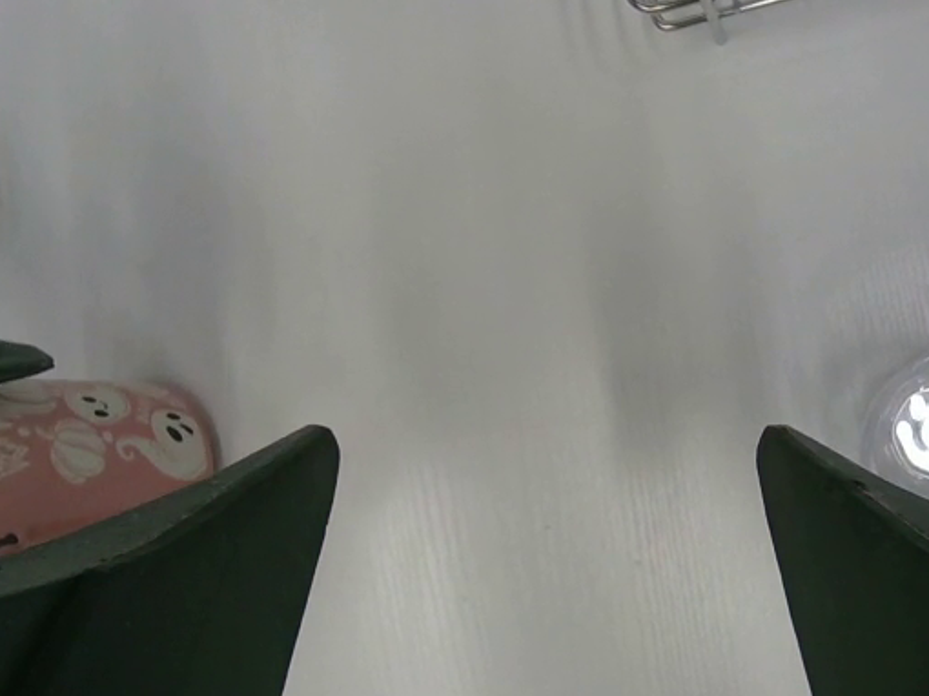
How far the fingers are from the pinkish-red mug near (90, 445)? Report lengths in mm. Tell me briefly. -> Something like 207 mm.
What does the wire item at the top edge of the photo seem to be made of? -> It seems to be made of shiny metal wire.
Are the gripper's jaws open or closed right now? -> Open.
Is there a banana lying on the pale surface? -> No, there isn't.
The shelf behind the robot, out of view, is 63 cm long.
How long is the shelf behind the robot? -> The shelf behind the robot is 63 cm long.
